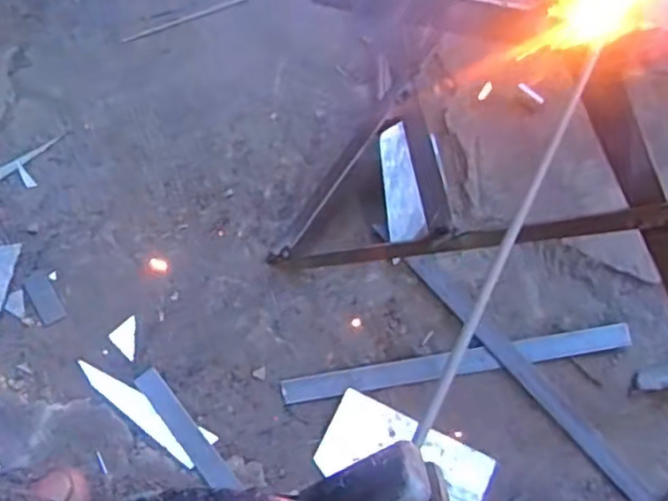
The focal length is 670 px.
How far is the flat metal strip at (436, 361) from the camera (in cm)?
68.2
